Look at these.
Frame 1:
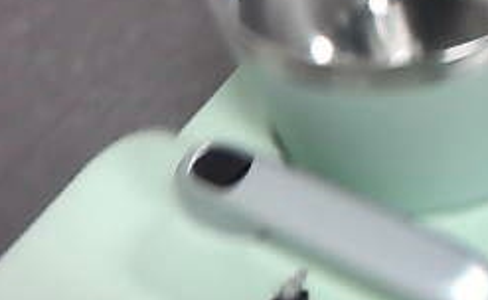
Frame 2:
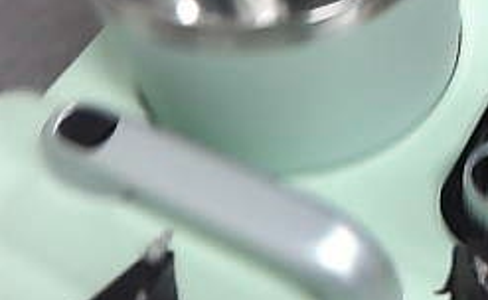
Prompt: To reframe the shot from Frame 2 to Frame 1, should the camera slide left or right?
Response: left

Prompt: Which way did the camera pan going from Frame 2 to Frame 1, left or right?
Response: left

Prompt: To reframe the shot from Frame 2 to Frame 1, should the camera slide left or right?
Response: left

